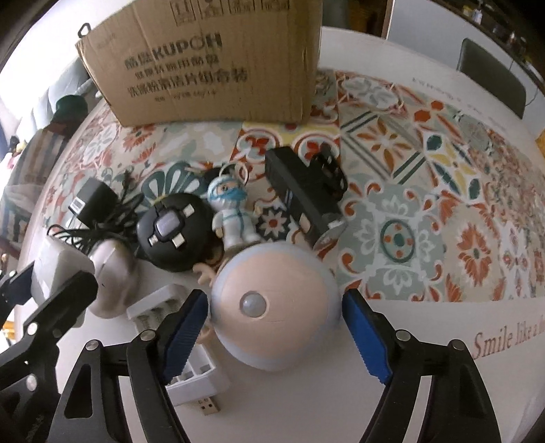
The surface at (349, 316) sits 94 millimetres from the camera.
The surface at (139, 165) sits 185 millimetres from the camera.
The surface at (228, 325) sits 90 millimetres from the camera.
